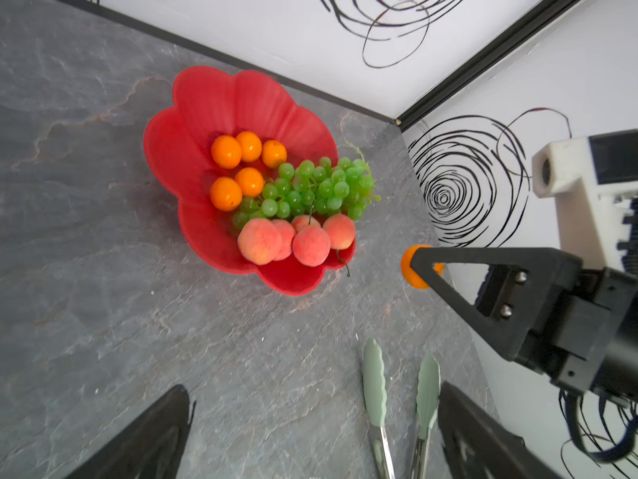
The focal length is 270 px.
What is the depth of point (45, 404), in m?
0.179
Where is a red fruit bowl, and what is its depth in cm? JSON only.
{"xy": [223, 103], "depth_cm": 30.5}
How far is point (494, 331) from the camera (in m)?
0.163
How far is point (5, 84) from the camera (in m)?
0.216
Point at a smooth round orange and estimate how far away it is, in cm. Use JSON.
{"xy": [225, 148], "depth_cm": 29.3}
